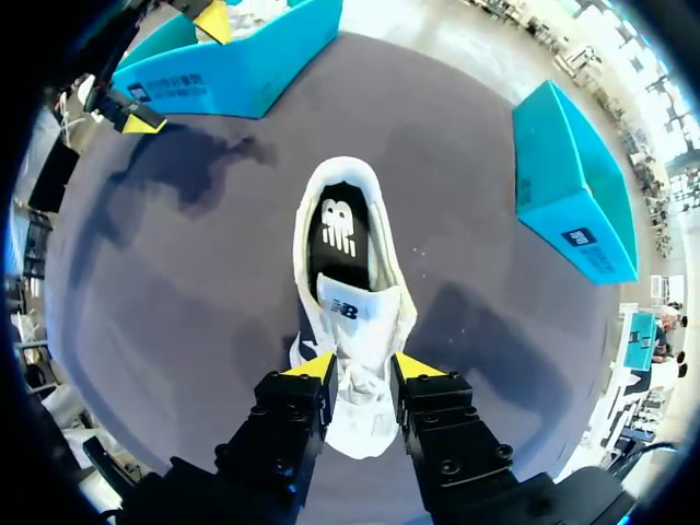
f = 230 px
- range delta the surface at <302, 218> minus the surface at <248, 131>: -7.8 cm.
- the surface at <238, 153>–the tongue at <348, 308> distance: 25.3 cm.
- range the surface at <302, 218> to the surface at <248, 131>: 20.0 cm.
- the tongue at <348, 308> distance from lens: 13.2 cm.
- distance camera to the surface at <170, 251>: 21.1 cm.
